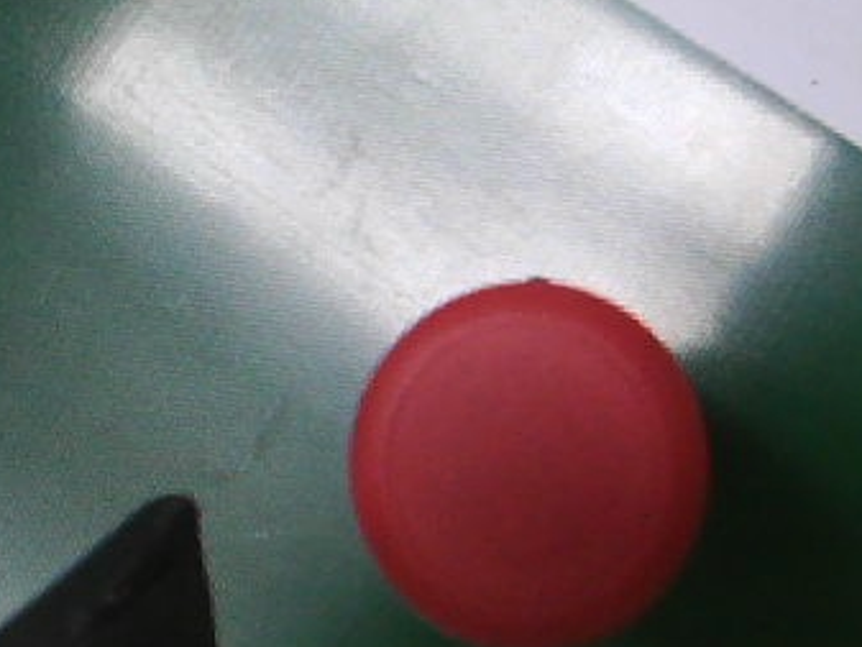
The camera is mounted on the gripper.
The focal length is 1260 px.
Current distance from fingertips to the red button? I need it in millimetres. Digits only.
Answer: 24
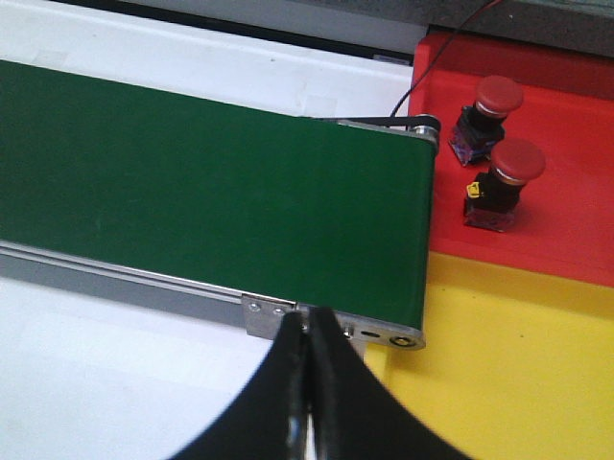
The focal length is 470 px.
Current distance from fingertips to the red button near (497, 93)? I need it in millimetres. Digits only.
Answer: 327
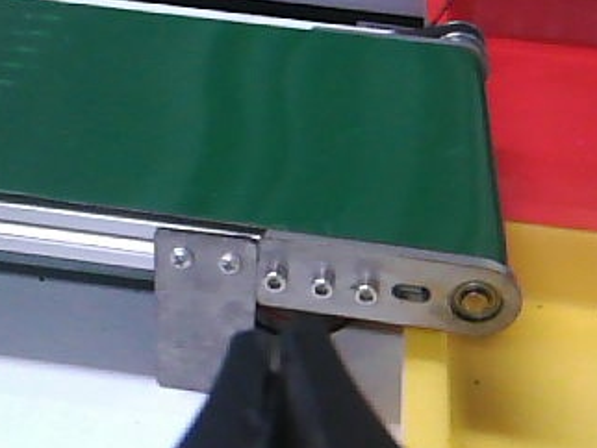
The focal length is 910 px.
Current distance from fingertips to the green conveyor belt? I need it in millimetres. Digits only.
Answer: 224
